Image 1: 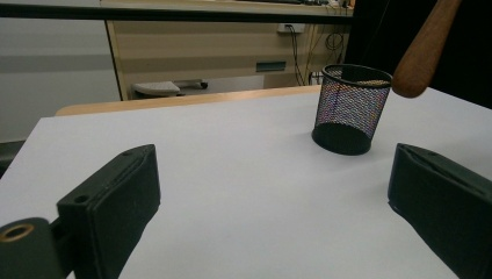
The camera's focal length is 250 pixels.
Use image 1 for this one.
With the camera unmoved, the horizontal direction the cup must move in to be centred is left.
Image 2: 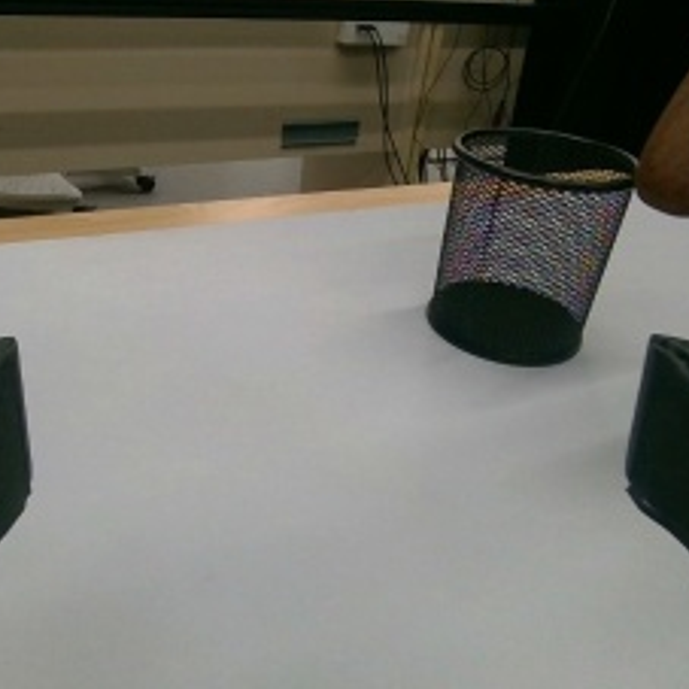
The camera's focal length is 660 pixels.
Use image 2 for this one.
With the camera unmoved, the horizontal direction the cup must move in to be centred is left.
